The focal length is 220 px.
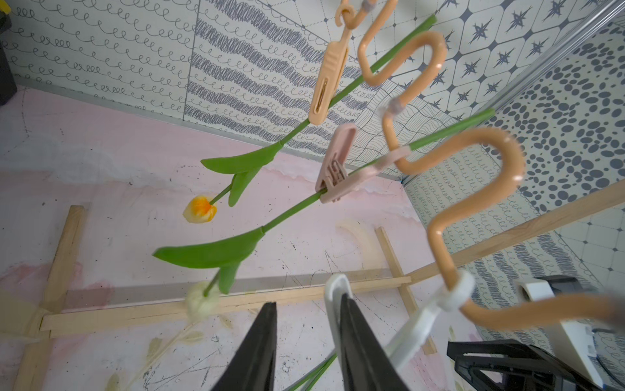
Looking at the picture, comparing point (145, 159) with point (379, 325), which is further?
point (379, 325)

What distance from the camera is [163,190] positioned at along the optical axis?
38.0 centimetres

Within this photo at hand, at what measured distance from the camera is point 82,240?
28.8 centimetres

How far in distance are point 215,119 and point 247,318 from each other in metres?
0.409

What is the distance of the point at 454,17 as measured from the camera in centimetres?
46.2

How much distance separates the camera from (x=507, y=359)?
0.229m

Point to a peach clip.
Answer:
[329,85]

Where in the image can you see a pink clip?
(335,172)

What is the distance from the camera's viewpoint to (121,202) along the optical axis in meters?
0.337

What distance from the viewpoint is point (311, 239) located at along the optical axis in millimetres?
482

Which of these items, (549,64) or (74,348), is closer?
(74,348)

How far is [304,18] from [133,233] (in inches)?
17.39

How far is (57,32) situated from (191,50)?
0.191 metres

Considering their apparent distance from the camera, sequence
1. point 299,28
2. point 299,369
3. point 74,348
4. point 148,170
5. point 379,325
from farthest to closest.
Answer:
point 379,325 > point 299,28 > point 148,170 > point 299,369 > point 74,348

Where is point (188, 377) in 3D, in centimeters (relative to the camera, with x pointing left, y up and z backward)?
(14.7, -21.6, -27.0)

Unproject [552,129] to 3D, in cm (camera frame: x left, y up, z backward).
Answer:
(-64.1, 14.9, -57.1)

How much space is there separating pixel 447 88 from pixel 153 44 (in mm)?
692

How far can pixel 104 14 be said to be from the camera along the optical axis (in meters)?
0.341

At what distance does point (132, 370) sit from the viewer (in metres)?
0.250

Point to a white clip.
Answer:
(415, 325)
